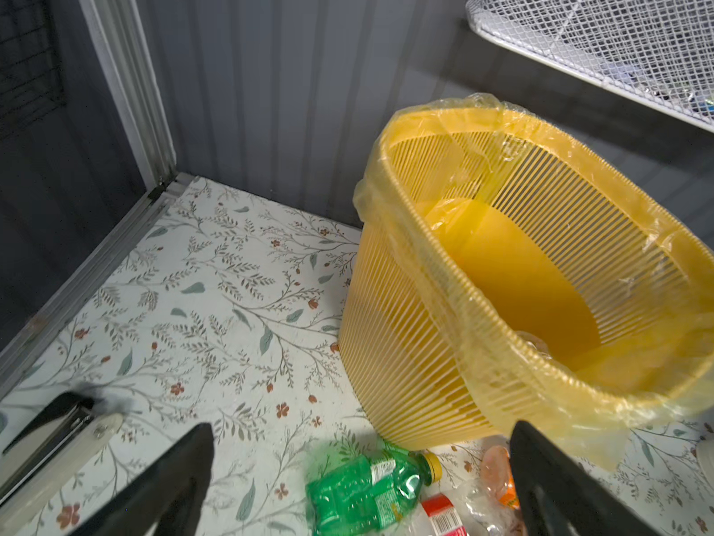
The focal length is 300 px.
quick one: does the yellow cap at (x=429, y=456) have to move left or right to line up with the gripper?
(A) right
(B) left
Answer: B
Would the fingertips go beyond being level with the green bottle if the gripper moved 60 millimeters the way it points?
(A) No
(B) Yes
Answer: A
